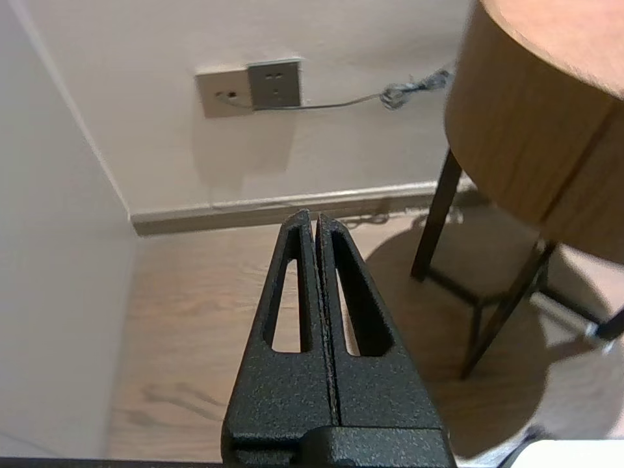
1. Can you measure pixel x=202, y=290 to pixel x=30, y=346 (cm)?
Roughly 45.7 centimetres
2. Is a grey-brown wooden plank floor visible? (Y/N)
Y
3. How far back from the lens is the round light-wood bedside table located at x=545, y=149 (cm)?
Roughly 39.5 centimetres
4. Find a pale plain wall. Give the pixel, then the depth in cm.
x=154, y=149, 88.6 centimetres
